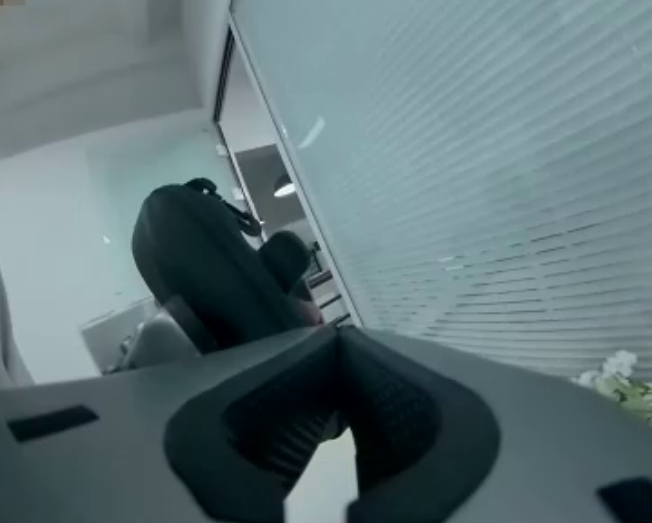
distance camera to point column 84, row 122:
1554 mm
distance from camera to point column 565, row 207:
321 mm
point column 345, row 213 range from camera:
800 mm
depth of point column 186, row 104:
1796 mm
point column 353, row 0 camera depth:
418 mm
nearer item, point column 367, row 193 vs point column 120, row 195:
point column 367, row 193
